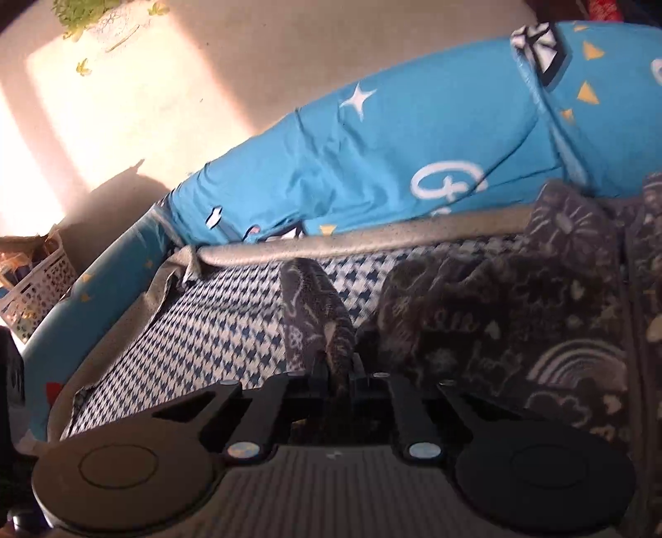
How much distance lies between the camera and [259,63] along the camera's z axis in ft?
2.149

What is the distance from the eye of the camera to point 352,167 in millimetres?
324

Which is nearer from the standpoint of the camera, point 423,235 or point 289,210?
point 423,235

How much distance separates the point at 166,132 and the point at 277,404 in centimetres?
84.7

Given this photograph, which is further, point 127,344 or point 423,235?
point 127,344

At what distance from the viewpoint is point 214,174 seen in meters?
0.470

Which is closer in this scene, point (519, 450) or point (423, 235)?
point (519, 450)

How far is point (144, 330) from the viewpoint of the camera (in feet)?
1.572

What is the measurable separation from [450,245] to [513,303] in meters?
0.116

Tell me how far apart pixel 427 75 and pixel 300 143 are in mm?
174

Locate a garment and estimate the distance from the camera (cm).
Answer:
(315, 306), 14.6 cm

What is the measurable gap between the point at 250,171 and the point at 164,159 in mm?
458

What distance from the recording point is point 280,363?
271 mm

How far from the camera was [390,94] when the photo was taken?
0.873 ft

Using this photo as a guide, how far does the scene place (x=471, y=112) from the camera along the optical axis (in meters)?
0.228

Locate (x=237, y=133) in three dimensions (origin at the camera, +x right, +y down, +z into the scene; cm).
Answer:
(-25.8, -40.7, 72.7)

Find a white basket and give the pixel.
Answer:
[33,286]

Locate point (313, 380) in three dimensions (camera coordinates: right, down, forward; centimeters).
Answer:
(-0.7, 3.0, 9.5)

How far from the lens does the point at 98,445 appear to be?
46 mm
